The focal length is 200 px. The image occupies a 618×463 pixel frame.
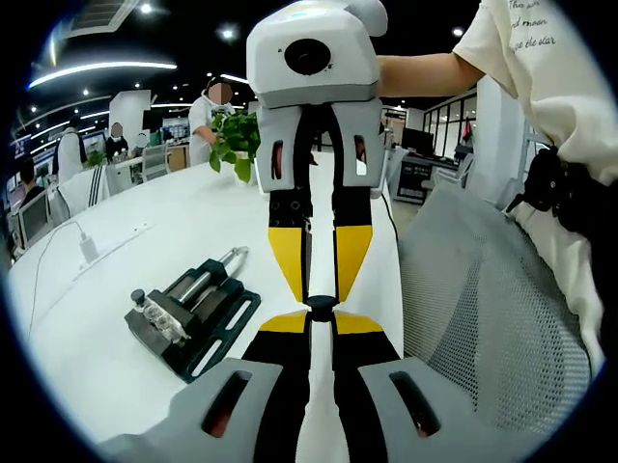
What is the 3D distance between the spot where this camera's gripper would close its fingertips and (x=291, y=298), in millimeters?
149

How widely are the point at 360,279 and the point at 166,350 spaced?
10.63 inches

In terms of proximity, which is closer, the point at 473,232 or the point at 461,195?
the point at 473,232

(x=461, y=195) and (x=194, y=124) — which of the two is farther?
(x=194, y=124)

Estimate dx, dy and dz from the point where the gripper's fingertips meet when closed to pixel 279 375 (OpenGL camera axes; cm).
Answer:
(-1.5, 1.0, 6.4)

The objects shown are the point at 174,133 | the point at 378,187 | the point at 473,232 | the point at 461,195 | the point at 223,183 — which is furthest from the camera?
the point at 174,133

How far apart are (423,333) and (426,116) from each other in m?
6.582

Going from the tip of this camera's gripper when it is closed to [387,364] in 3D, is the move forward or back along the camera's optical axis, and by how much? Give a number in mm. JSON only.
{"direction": "back", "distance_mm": 61}

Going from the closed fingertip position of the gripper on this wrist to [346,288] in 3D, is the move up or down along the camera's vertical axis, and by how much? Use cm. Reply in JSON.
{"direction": "up", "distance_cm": 2.2}

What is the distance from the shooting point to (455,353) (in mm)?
145

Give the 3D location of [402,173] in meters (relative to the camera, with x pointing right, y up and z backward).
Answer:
(1.239, 0.738, -2.717)

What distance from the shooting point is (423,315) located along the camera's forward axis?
0.220 meters

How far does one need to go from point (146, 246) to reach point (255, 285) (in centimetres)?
27.8

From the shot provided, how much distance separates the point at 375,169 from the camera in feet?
0.365

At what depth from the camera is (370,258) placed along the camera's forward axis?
0.347 m

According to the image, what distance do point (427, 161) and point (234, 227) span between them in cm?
287.6

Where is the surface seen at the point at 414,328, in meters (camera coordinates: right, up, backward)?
(0.124, -0.132, -0.212)

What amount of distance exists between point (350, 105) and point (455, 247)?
249 mm

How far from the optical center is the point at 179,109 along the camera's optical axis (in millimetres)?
4139

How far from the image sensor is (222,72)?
3.573m

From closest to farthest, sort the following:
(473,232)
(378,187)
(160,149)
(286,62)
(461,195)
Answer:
(286,62) → (378,187) → (473,232) → (461,195) → (160,149)

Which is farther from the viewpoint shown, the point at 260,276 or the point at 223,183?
the point at 223,183

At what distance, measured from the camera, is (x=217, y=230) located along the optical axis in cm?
40.7

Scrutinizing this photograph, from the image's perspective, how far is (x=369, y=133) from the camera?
11.3cm

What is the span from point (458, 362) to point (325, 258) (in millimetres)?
260

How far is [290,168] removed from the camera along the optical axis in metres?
0.120

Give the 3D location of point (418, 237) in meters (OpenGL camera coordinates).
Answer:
(0.186, -0.025, -0.340)
